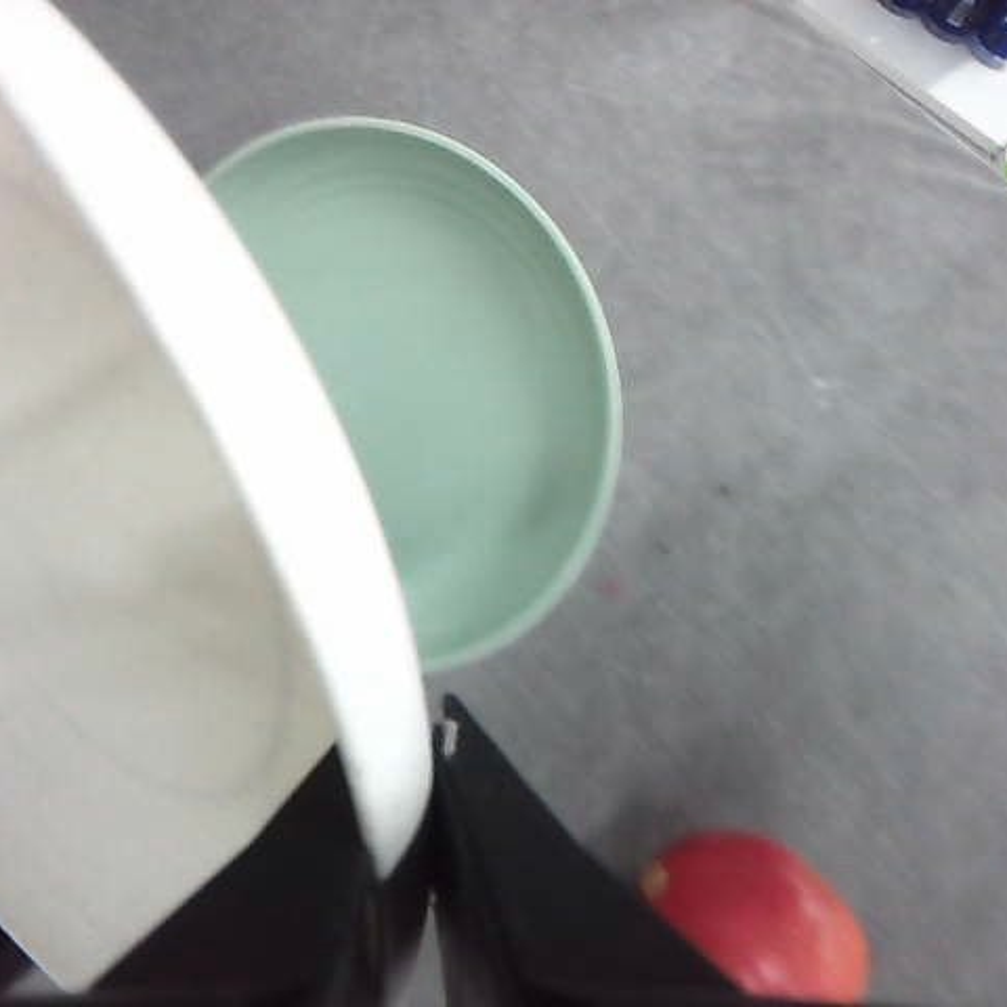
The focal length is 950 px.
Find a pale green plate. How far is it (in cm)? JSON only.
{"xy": [441, 305], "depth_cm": 34.7}
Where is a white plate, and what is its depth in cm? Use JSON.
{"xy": [45, 502], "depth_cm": 16.4}
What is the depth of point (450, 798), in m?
0.098
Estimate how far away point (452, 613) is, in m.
0.362
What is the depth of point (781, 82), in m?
0.669
